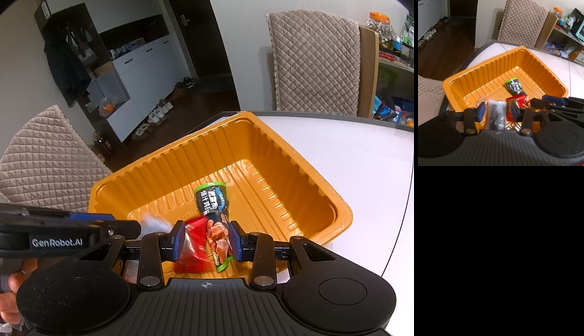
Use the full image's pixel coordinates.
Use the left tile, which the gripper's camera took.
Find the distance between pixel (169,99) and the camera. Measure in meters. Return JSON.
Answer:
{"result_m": 2.396}
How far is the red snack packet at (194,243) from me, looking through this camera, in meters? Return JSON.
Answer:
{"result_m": 0.197}
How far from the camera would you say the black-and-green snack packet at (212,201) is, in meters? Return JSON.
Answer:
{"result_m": 0.236}
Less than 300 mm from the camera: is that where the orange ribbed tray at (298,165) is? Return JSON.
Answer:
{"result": true}
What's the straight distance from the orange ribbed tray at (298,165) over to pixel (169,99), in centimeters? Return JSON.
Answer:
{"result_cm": 251.9}
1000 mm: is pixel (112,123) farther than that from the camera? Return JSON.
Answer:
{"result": true}
